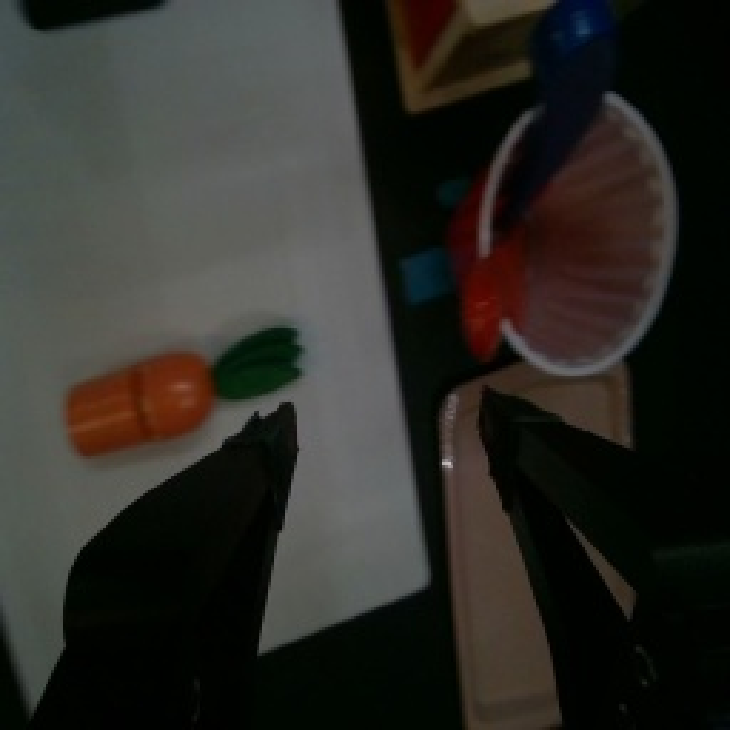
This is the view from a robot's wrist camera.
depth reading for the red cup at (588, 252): 26.3 cm
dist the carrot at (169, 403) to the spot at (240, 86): 15.3 cm
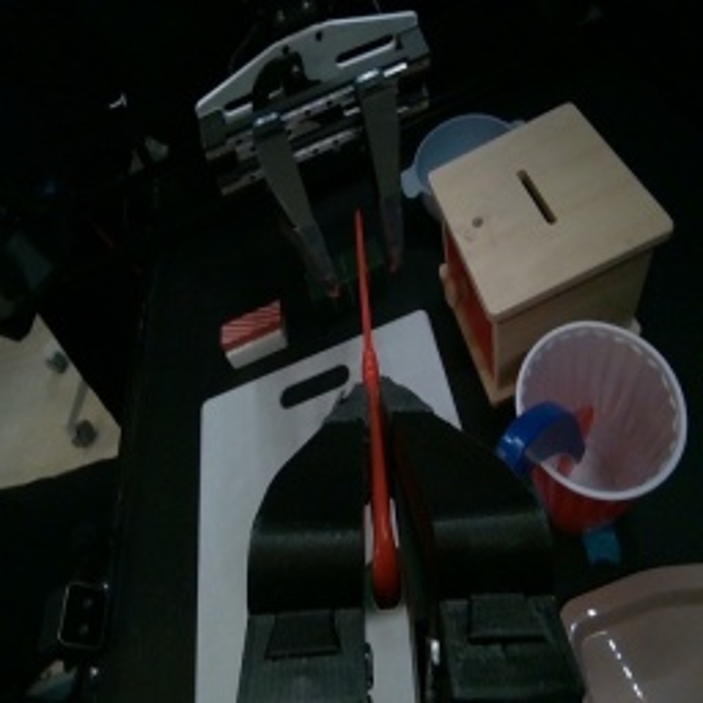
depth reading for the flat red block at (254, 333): 51.6 cm
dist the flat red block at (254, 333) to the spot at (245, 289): 10.0 cm
